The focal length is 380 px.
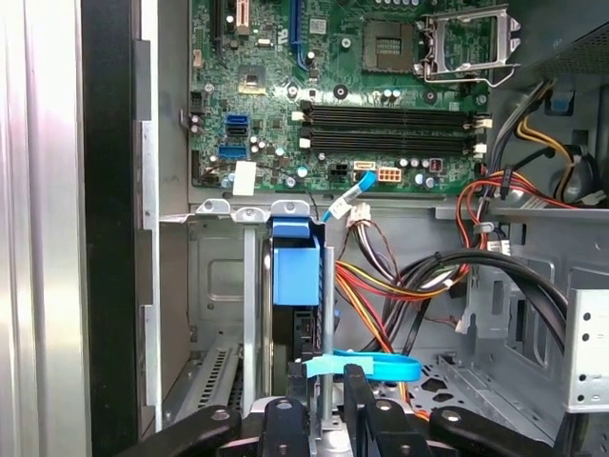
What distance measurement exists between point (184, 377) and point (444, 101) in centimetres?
29.7

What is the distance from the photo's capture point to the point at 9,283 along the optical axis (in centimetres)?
31.8

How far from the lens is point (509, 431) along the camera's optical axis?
9.8 cm

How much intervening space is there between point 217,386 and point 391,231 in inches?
7.38

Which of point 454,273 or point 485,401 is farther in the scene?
point 454,273

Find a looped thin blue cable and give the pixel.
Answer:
(366, 364)

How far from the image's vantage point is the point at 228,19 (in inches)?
11.41

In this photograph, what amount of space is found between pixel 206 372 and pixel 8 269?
201mm

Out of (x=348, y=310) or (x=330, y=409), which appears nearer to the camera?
(x=330, y=409)

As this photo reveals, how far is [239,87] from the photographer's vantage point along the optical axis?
302 millimetres

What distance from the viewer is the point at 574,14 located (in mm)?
234

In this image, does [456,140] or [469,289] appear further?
[456,140]

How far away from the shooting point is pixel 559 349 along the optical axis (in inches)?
9.08

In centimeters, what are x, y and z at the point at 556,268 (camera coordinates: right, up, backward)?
(15.9, -2.2, -23.6)

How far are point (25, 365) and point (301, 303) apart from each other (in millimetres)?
297

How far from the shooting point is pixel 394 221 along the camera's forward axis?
330 millimetres

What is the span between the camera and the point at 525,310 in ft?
1.09

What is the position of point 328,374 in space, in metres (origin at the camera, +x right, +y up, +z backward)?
(0.012, -0.070, -0.187)
